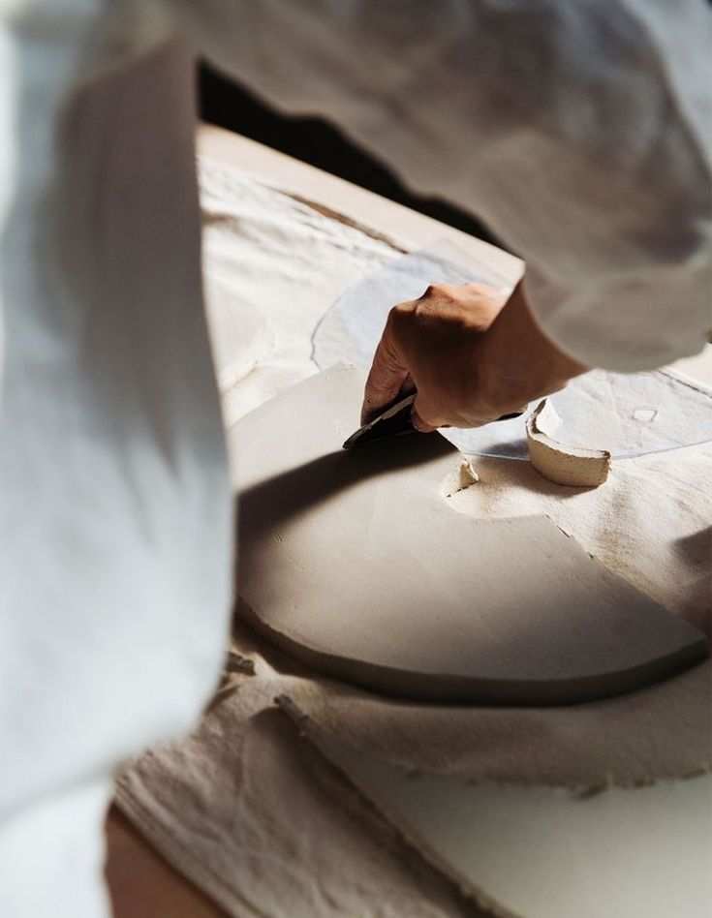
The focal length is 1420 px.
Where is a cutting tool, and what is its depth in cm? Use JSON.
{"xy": [394, 423], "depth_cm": 97.6}
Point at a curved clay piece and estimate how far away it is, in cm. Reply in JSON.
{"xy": [561, 454], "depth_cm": 98.7}
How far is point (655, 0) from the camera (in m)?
0.601
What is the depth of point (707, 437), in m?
1.061
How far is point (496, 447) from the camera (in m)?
1.043
